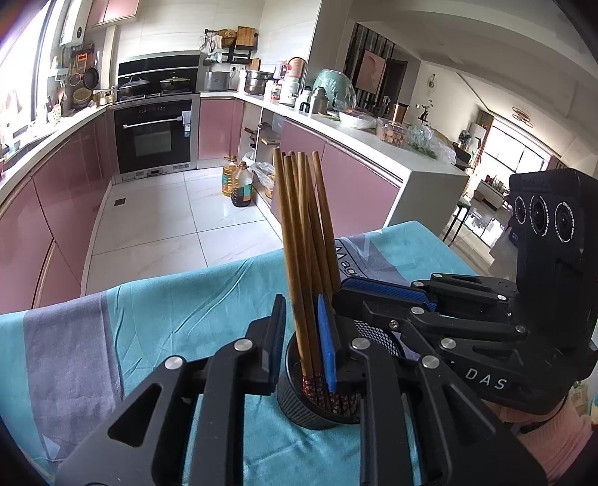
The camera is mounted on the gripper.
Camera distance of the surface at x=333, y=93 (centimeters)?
130.4 centimeters
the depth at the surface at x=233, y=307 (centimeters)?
25.3 centimeters
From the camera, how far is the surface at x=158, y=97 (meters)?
1.406 meters
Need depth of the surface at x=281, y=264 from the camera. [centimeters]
30.9 centimeters
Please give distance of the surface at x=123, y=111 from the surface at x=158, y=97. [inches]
13.4 inches
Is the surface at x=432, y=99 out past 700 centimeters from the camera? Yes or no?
no
